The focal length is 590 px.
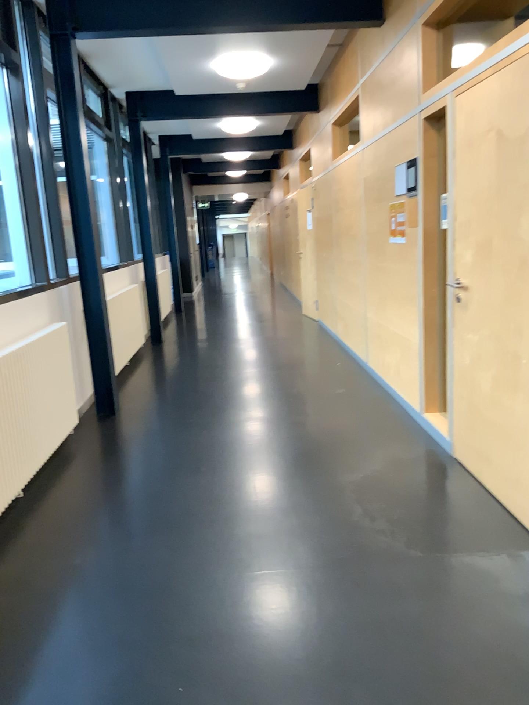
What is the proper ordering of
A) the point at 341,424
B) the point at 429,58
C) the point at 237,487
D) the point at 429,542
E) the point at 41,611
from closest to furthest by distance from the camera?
the point at 41,611 < the point at 429,542 < the point at 237,487 < the point at 429,58 < the point at 341,424

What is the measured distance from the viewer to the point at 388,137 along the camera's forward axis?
4.13m

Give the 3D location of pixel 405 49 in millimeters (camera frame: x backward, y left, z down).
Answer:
(-3740, -905, -1886)

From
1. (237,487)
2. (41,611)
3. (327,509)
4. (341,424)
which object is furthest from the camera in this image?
(341,424)

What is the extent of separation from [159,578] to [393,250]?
9.44 feet

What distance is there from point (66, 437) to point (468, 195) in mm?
3059

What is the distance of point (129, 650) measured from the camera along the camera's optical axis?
6.59ft

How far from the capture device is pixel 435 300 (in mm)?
3791

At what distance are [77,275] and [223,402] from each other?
1.54 metres

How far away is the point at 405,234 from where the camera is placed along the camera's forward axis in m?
4.14

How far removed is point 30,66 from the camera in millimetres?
4008

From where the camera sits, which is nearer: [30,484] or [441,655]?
[441,655]

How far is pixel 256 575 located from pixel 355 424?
75.0 inches

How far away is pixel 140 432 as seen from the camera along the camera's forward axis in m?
4.23

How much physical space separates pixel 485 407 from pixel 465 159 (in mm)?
1241

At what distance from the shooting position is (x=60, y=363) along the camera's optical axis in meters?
4.00

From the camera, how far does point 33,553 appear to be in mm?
2680

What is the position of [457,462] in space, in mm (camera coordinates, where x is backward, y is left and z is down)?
(-3373, -1118, 680)

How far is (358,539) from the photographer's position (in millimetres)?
2629

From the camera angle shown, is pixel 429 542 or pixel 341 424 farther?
pixel 341 424

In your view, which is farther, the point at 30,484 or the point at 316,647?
the point at 30,484

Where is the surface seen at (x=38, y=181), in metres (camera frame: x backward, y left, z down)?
(-4.24, 1.63, -1.18)

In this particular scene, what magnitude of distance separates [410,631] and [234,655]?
609 millimetres
